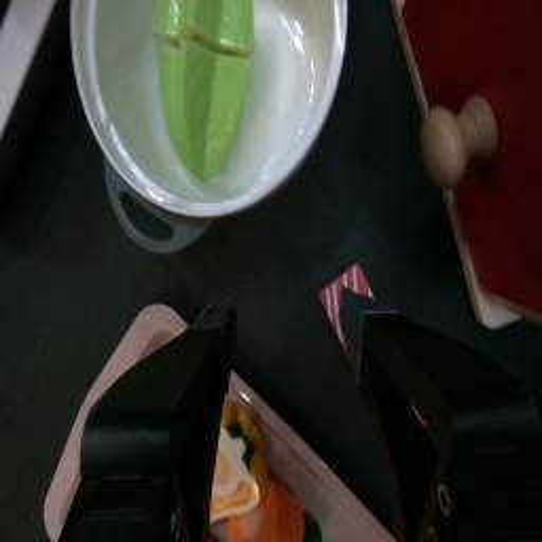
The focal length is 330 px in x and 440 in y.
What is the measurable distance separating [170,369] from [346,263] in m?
0.133

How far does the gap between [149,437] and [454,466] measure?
2.58 inches

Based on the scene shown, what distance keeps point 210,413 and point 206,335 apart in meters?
0.022

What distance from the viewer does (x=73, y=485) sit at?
0.655 feet

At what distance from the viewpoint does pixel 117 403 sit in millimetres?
75

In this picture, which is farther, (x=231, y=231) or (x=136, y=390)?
(x=231, y=231)

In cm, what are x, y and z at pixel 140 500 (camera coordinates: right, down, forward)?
(-2.7, 3.5, 6.7)

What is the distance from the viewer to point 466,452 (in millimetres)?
71

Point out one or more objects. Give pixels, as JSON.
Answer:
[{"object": "small red packet", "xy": [346, 286]}, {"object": "pot", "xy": [128, 149]}, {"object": "red box", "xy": [498, 149]}]

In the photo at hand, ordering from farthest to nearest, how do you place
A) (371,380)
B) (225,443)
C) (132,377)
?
(225,443)
(371,380)
(132,377)

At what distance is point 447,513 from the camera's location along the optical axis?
0.074m

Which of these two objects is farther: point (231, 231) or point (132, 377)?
point (231, 231)

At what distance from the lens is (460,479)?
0.226 ft

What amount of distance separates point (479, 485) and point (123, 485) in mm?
74

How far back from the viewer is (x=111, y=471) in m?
0.069

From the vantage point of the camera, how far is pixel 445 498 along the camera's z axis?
74 mm

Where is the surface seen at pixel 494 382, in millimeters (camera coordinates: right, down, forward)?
(51, 19, 76)

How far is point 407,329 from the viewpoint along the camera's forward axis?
4.10 inches
